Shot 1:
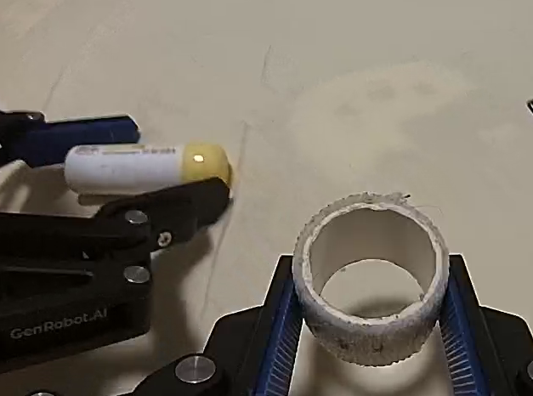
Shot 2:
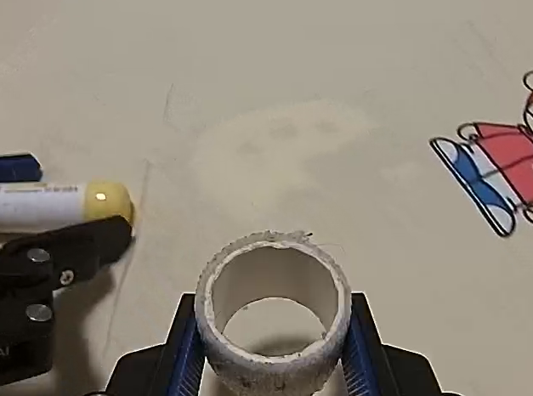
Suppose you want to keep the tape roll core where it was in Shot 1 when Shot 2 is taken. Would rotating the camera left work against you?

no

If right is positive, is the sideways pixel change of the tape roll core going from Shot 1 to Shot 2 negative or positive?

negative

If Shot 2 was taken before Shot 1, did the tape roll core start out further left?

yes

